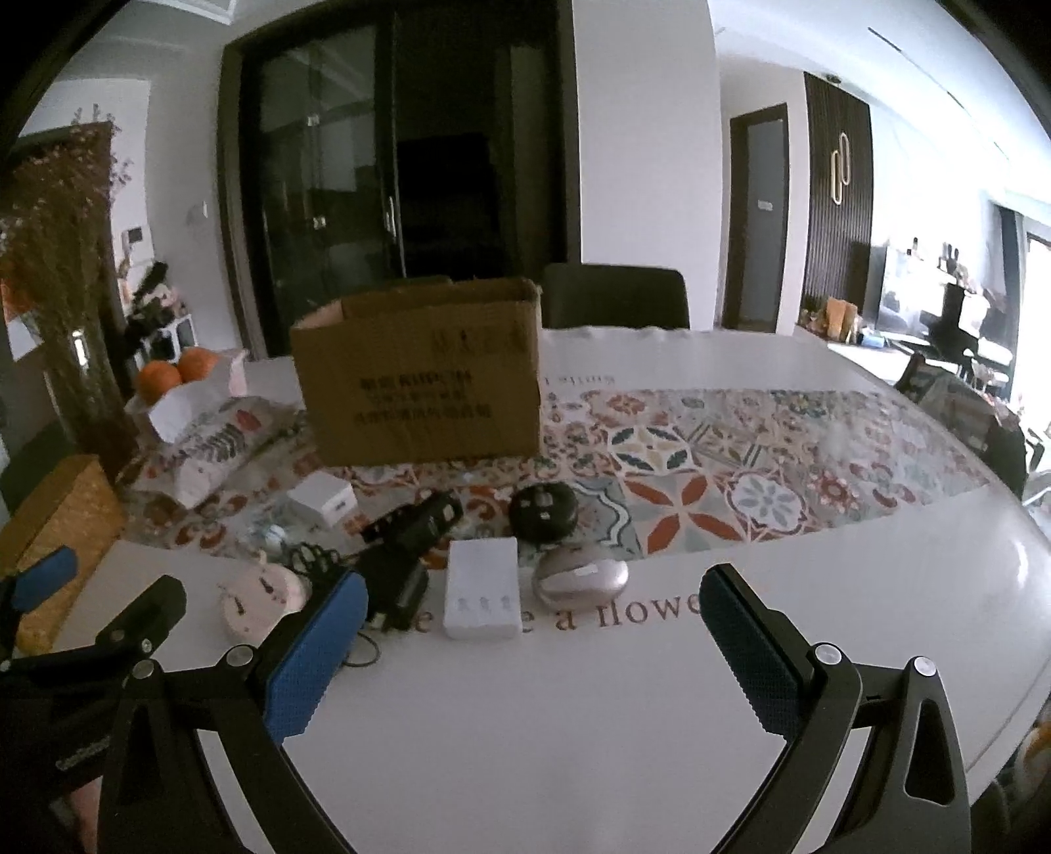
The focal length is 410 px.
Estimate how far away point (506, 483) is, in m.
0.365
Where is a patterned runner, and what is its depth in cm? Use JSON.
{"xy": [756, 460], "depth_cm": 38.1}
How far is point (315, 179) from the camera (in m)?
1.264
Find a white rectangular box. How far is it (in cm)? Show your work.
Position in the image: (480, 595)
Endpoints: (444, 591), (519, 587)
Size in the image = √((519 − 444)² + (591 − 587)²) = 75 px
Physical size ≈ 4.8 cm
Distance = focal length × physical size ÷ size in the image = 410 × 4.8 ÷ 75 = 26.2 cm
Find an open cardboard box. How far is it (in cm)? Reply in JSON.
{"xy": [421, 382], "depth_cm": 34.5}
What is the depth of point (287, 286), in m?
1.518
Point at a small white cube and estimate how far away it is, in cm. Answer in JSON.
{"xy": [322, 503], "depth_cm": 31.2}
